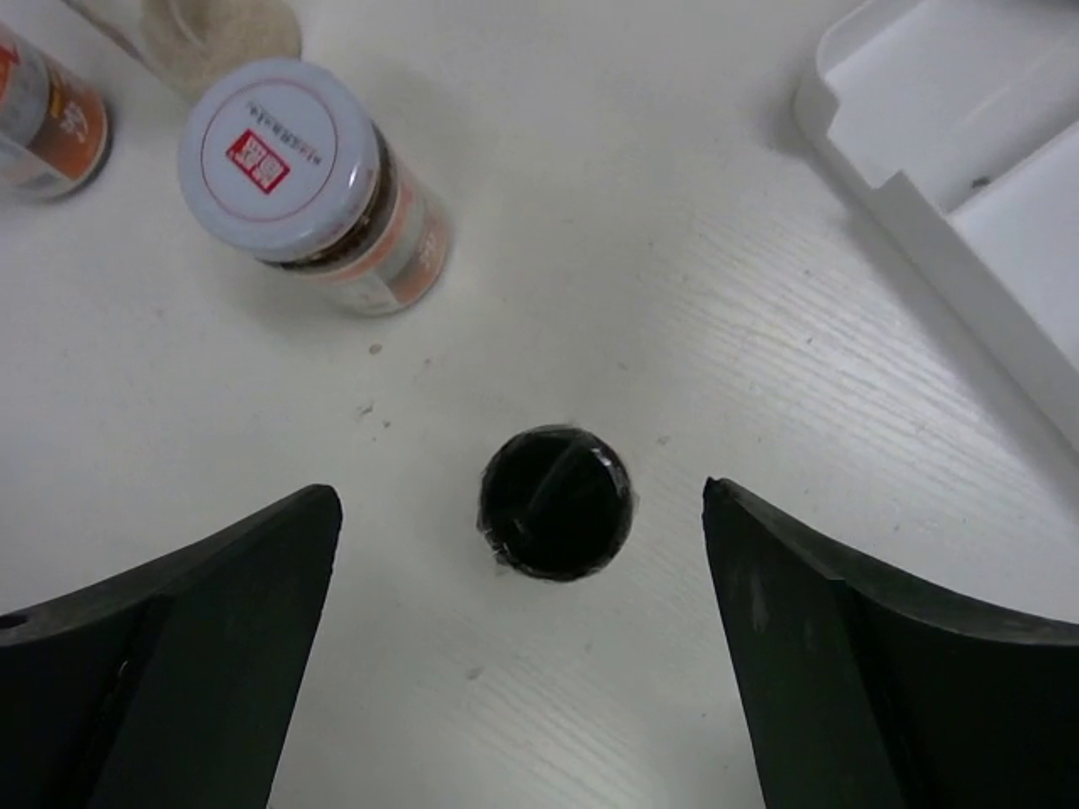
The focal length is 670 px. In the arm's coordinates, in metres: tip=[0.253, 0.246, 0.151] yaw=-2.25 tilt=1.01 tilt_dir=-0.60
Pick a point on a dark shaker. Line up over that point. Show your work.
Dark shaker: pixel (557, 501)
Spot straight below the gripper: (533, 495)
Gap right in the picture ≈ 0.006 m
Gap up in the picture ≈ -0.001 m
Picture right, in the arm's axes = (cos(yaw), sin(yaw)) = (cos(-2.25), sin(-2.25)) = (-0.628, -0.778)
Picture up, in the arm's axes = (-sin(yaw), cos(yaw)) = (0.778, -0.628)
Move = gap right * picture right + gap up * picture up = 0.006 * (-0.628, -0.778) + (-0.001) * (0.778, -0.628) = (-0.005, -0.004) m
Goal = tip + move = (0.253, 0.246) + (-0.005, -0.004) = (0.248, 0.242) m
Distance to move = sqrt((-0.005)^2 + (-0.004)^2) = 0.006 m
Already lined up (within 0.02 m)? 0.006 < 0.02, so yes
